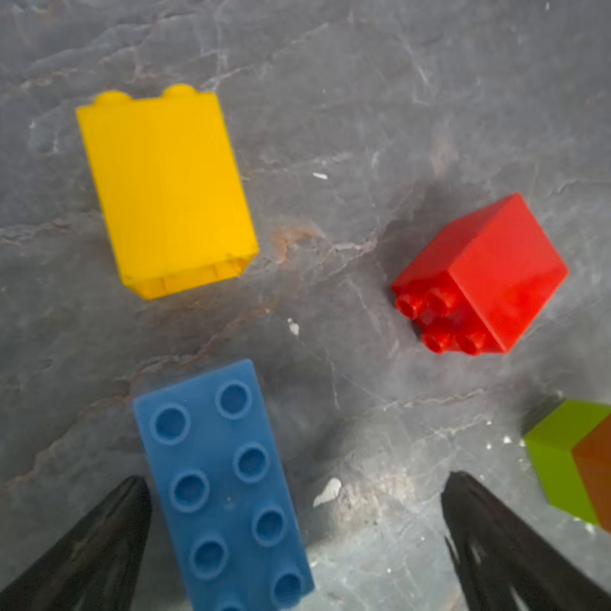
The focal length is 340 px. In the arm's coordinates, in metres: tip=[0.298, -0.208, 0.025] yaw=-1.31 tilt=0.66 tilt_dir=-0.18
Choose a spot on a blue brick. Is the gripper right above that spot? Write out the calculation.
Blue brick: pixel (225, 486)
Where the gripper would land: (294, 501)
Error right in the image: about -0.020 m
Error up in the image: about 0.009 m
Image right, in the arm's axes = (cos(yaw), sin(yaw)) = (cos(-1.31), sin(-1.31)) = (0.258, -0.966)
Image up, in the arm's axes = (-sin(yaw), cos(yaw)) = (0.966, 0.258)
Move = error right * image right + error up * image up = -0.020 * (0.258, -0.966) + 0.009 * (0.966, 0.258) = (0.004, 0.022) m
Target = tip + move = (0.298, -0.208) + (0.004, 0.022) = (0.302, -0.186) m
Distance to move = sqrt(0.004^2 + 0.022^2) = 0.022 m
Lined up (within 0.02 m)? 0.022 >= 0.02, so no
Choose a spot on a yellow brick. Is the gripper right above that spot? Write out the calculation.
Yellow brick: pixel (168, 190)
Where the gripper would land: (294, 501)
Error right in the image: about -0.036 m
Error up in the image: about 0.074 m
Image right, in the arm's axes = (cos(yaw), sin(yaw)) = (cos(-1.31), sin(-1.31)) = (0.258, -0.966)
Image up, in the arm's axes = (-sin(yaw), cos(yaw)) = (0.966, 0.258)
Move = error right * image right + error up * image up = -0.036 * (0.258, -0.966) + 0.074 * (0.966, 0.258) = (0.062, 0.054) m
Target = tip + move = (0.298, -0.208) + (0.062, 0.054) = (0.360, -0.154) m
Distance to move = sqrt(0.062^2 + 0.054^2) = 0.082 m
Lined up (within 0.02 m)? 0.082 >= 0.02, so no
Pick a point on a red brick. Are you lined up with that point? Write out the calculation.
Red brick: pixel (485, 275)
Where the gripper would land: (294, 501)
Error right in the image: about 0.056 m
Error up in the image: about 0.060 m
Image right, in the arm's axes = (cos(yaw), sin(yaw)) = (cos(-1.31), sin(-1.31)) = (0.258, -0.966)
Image up, in the arm's axes = (-sin(yaw), cos(yaw)) = (0.966, 0.258)
Move = error right * image right + error up * image up = 0.056 * (0.258, -0.966) + 0.060 * (0.966, 0.258) = (0.072, -0.039) m
Target = tip + move = (0.298, -0.208) + (0.072, -0.039) = (0.370, -0.247) m
Distance to move = sqrt(0.072^2 + (-0.039)^2) = 0.082 m
Lined up (within 0.02 m)? 0.082 >= 0.02, so no
